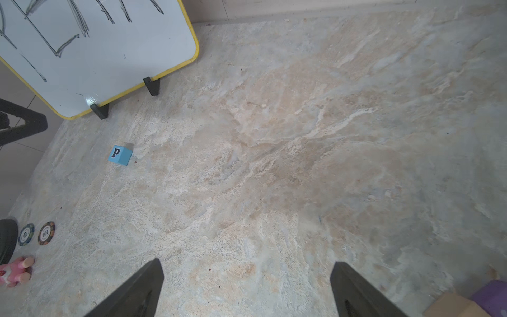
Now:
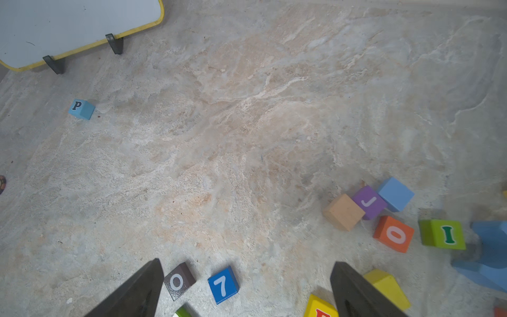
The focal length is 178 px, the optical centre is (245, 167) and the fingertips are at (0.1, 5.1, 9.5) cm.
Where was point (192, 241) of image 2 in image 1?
out of view
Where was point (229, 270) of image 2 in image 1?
out of view
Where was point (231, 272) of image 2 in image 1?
out of view
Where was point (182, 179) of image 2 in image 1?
[220, 240]
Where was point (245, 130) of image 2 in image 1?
[296, 180]
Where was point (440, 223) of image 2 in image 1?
out of view
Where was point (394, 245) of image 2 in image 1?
out of view
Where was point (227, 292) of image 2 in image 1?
out of view
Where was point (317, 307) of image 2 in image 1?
out of view
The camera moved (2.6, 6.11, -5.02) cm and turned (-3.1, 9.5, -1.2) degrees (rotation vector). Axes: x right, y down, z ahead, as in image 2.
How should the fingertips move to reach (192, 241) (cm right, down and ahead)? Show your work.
Match in image 1: out of view, so can't triangulate
Depth: about 25.9 cm
Right of the camera: about -7.7 cm
Down from the camera: about 10.0 cm
From the fingertips = (right, down, depth) - fingertips = (-7.7, 10.0, 25.9) - (0.1, 5.1, 9.5) = (-7.8, 4.9, 16.4) cm
Would closing now pinch that exact spot? no
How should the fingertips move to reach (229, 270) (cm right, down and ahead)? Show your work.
Match in image 1: out of view, so can't triangulate
Depth: about 22.8 cm
Right of the camera: about -2.0 cm
Down from the camera: about 12.2 cm
From the fingertips = (right, down, depth) - fingertips = (-2.0, 12.2, 22.8) - (0.1, 5.1, 9.5) = (-2.1, 7.1, 13.3) cm
Would closing now pinch that exact spot? no
